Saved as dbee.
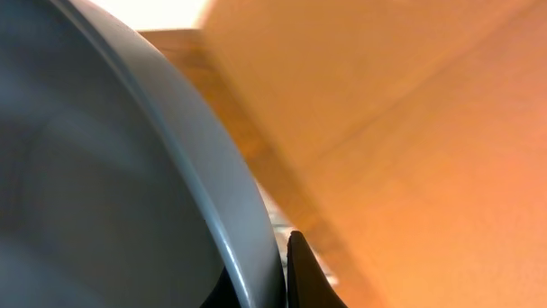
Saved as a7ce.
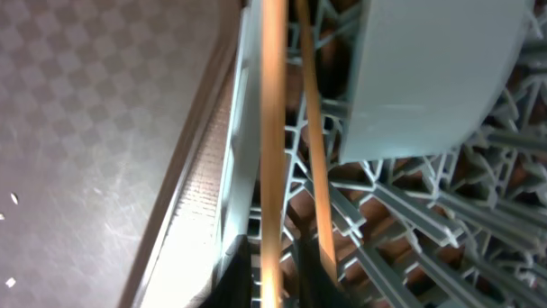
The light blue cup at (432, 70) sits 9.4 centimetres from the camera.
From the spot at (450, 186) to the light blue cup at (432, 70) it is 16.6 centimetres.
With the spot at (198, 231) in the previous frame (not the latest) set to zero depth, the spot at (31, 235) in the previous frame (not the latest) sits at 3.9 centimetres.
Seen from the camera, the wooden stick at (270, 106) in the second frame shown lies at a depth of 7.9 centimetres.
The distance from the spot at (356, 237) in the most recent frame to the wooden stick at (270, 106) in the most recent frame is 18.2 centimetres.
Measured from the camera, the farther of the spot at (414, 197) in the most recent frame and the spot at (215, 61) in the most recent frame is the spot at (414, 197) in the most recent frame.
